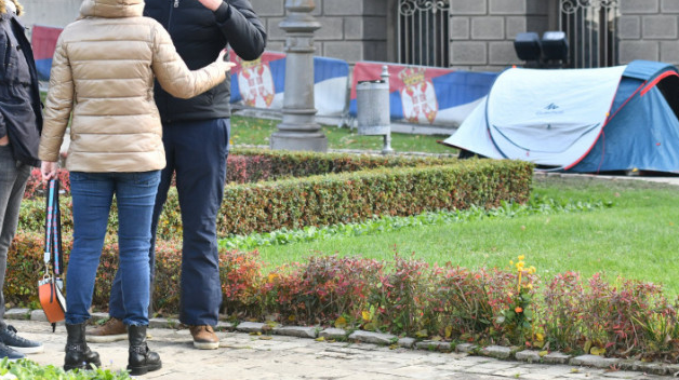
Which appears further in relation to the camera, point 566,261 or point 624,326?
point 566,261

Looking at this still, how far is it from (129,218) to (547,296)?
2248mm

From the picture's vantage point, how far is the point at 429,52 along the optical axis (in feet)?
98.0

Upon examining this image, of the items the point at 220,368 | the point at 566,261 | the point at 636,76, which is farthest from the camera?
the point at 636,76

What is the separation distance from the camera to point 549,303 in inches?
314

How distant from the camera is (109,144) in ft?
23.2

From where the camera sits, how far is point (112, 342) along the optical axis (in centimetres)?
810

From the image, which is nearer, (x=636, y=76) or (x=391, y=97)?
(x=636, y=76)

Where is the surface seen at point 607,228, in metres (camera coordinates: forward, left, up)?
(13.20, -2.30, -0.33)

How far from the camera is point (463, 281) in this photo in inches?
323

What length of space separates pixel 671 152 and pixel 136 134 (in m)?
14.0

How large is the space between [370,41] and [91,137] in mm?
22646

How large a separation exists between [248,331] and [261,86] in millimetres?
19057

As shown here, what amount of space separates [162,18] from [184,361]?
1.75 metres

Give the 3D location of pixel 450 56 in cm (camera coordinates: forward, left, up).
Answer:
(2895, -210, 253)

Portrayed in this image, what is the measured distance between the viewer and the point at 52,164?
7311 mm

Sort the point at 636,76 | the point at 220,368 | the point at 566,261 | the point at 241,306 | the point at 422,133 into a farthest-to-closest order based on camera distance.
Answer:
the point at 422,133 → the point at 636,76 → the point at 566,261 → the point at 241,306 → the point at 220,368

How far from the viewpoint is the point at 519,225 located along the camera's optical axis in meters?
13.4

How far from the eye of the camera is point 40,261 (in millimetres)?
9300

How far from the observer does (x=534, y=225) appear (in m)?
13.5

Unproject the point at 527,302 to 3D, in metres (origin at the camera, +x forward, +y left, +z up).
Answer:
(8.00, -0.98, -0.59)

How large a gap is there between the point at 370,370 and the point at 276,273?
1500 mm

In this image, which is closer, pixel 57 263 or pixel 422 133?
pixel 57 263
